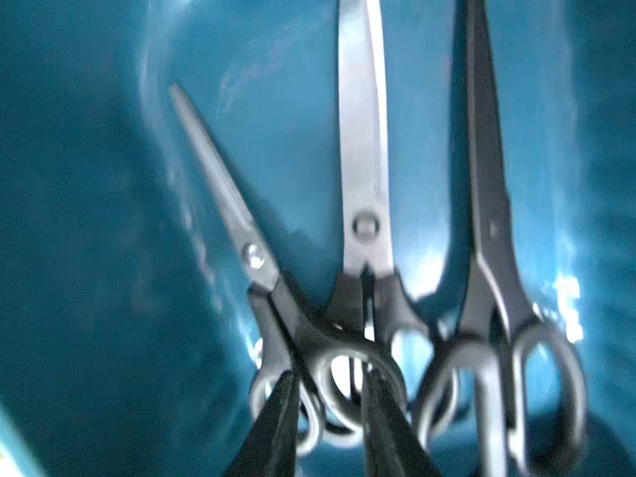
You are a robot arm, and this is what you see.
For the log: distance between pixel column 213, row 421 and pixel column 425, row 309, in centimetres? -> 9.3 cm.
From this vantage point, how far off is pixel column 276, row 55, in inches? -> 3.5 in.
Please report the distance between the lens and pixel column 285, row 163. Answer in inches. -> 3.9 in.
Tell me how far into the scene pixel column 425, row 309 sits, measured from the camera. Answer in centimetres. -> 10.8 cm.
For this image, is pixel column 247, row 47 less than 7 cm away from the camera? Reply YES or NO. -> NO.
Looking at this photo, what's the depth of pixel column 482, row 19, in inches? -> 3.2 in.
